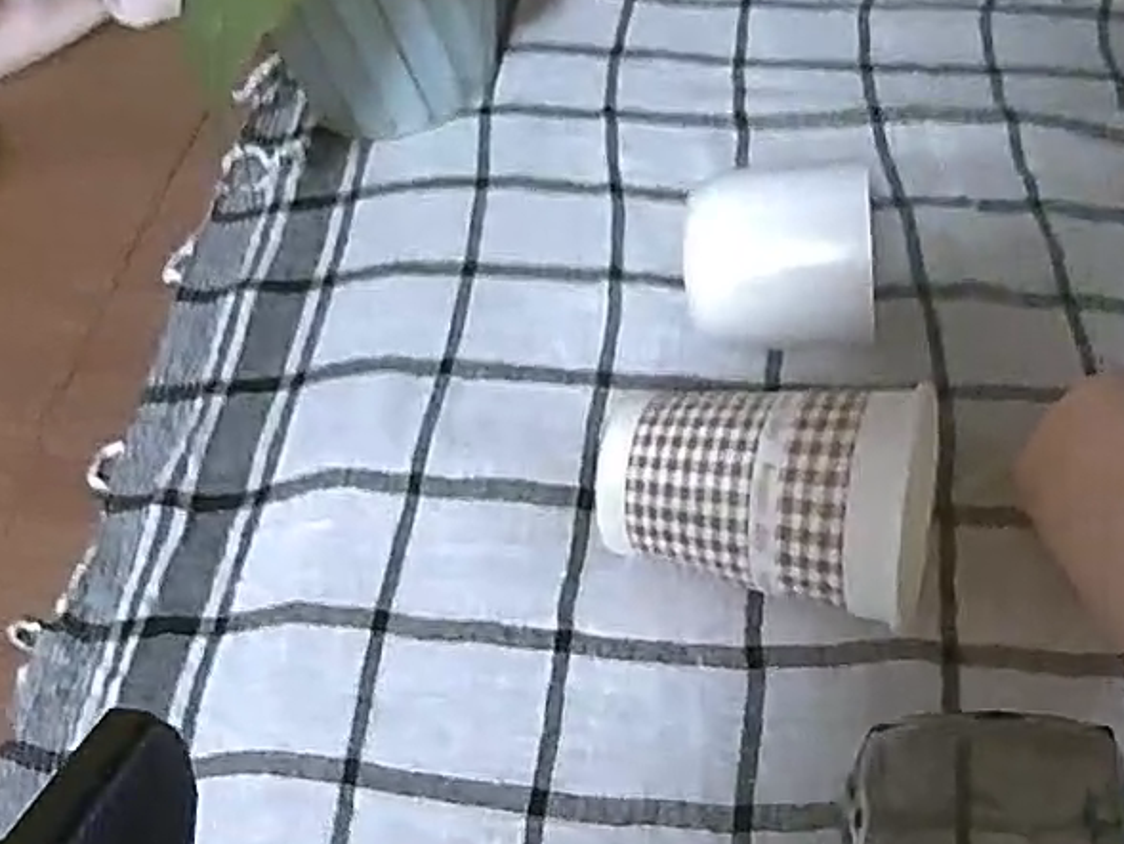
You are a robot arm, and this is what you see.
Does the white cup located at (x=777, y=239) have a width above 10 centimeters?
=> no
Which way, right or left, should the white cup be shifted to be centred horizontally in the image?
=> left
